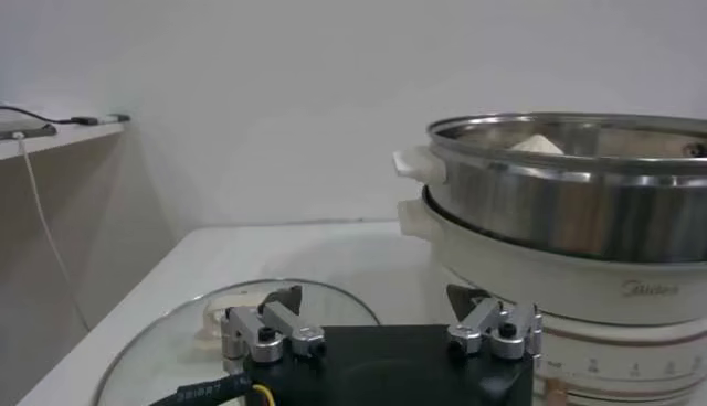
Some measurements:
the point at x=281, y=151 distance from viewpoint ... 0.671 m.
the point at x=271, y=116 distance from viewpoint ... 0.649 m.
the point at x=65, y=362 distance from viewpoint ... 0.383 m.
